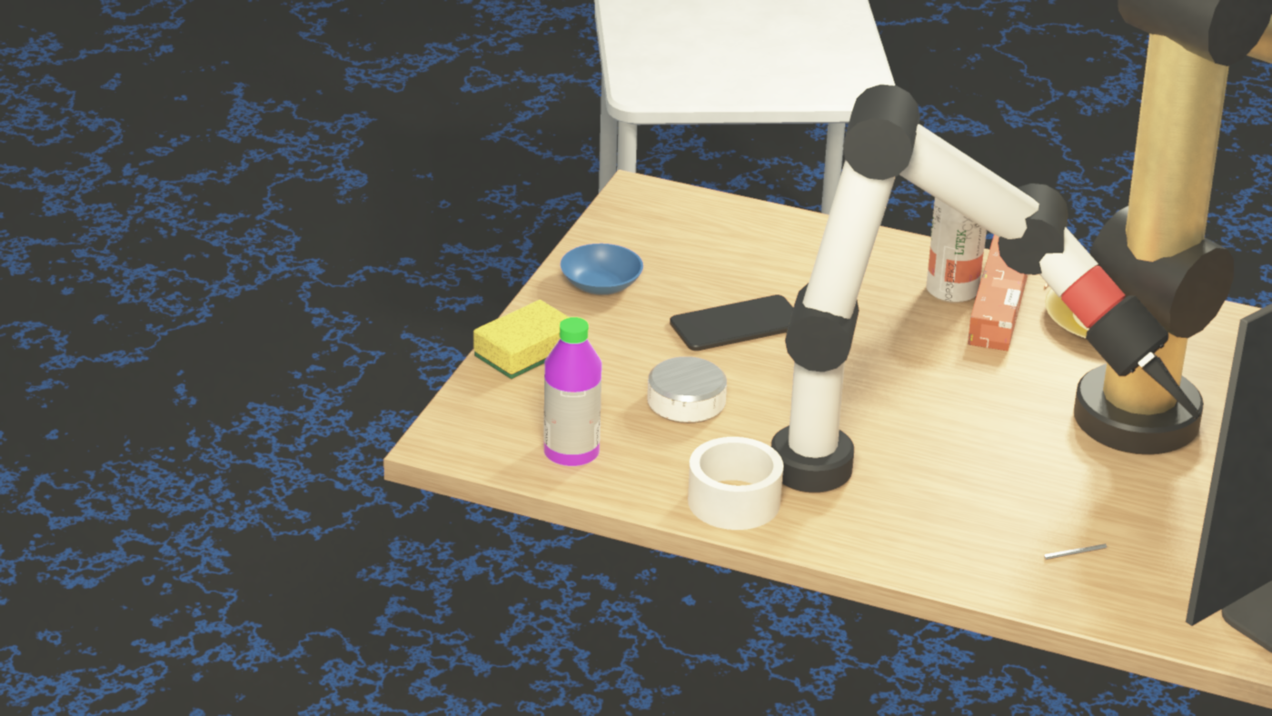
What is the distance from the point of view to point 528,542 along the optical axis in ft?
12.670

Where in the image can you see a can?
[687,390]

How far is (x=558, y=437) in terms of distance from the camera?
9.186ft

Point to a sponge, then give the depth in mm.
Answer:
(519, 339), 2952 mm

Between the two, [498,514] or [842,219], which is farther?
[498,514]

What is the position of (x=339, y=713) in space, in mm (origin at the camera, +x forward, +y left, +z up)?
(3543, 390, -468)

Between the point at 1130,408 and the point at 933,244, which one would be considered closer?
the point at 1130,408

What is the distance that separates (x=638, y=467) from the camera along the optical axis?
2818 millimetres

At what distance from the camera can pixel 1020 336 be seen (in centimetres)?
305.0

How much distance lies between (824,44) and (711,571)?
0.892m

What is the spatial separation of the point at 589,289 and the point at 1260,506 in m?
0.922

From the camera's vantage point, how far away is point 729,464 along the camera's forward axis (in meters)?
2.793

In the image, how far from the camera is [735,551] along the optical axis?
2.710 metres

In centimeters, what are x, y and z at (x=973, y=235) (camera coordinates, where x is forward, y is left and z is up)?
(305.2, -38.2, 13.8)

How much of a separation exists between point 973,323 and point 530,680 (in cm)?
92.0

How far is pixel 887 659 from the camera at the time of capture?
3668 millimetres

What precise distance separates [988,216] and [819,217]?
0.599m

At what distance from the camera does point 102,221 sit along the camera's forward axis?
4.574 meters

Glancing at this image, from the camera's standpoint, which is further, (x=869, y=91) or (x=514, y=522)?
(x=514, y=522)
